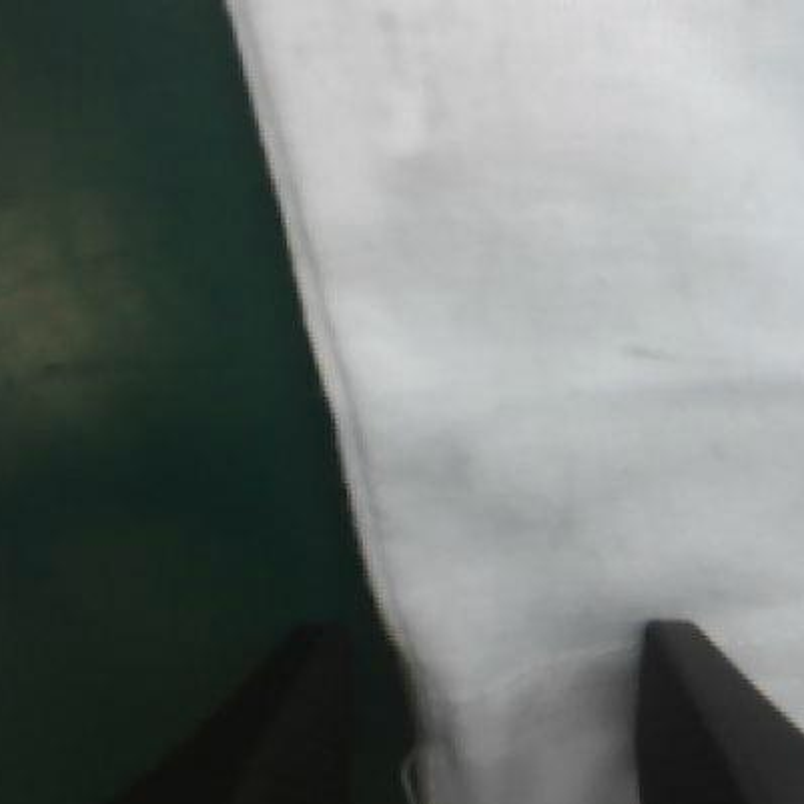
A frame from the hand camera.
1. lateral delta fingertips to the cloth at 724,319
24mm right or so.
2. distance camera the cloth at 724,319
Estimated at 109mm.
